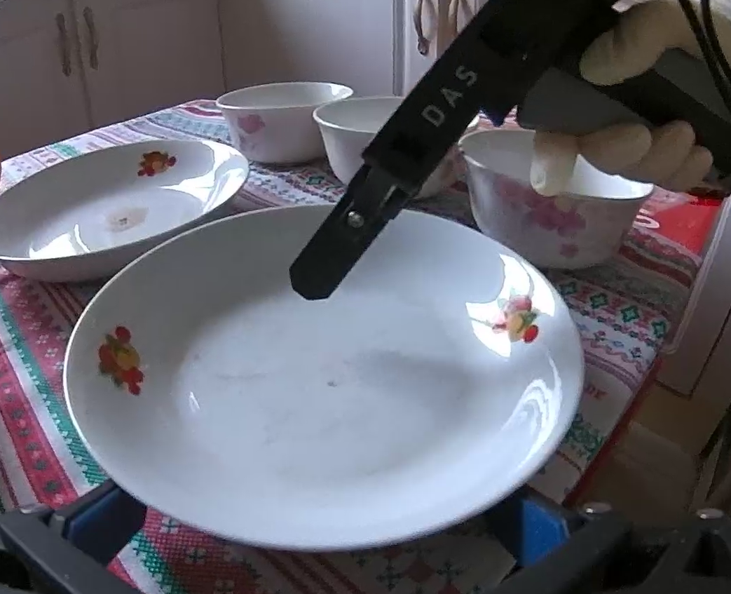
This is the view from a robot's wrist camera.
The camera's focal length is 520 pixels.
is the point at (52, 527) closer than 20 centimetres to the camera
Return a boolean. True
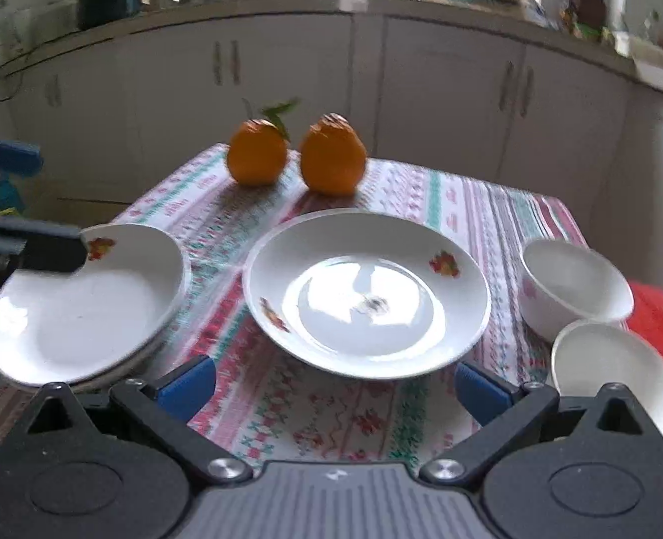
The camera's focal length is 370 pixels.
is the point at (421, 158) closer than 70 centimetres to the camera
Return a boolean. False
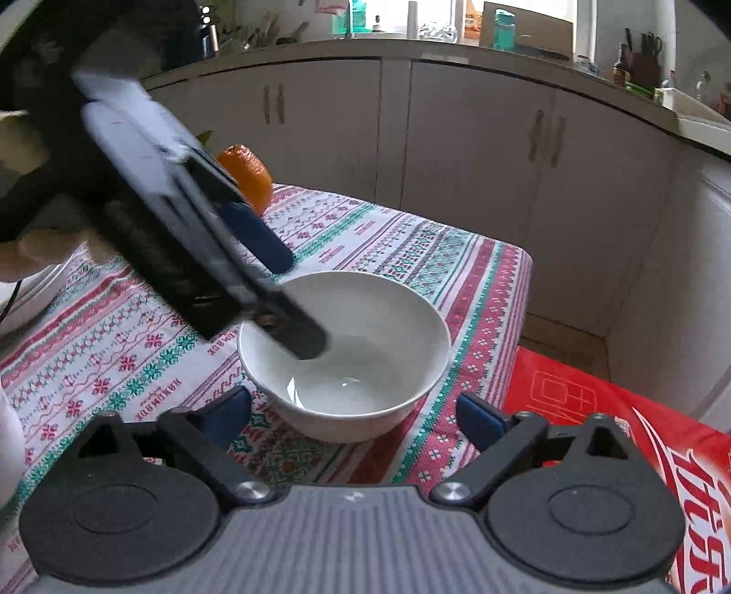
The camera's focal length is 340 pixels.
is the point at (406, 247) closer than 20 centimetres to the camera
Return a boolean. False
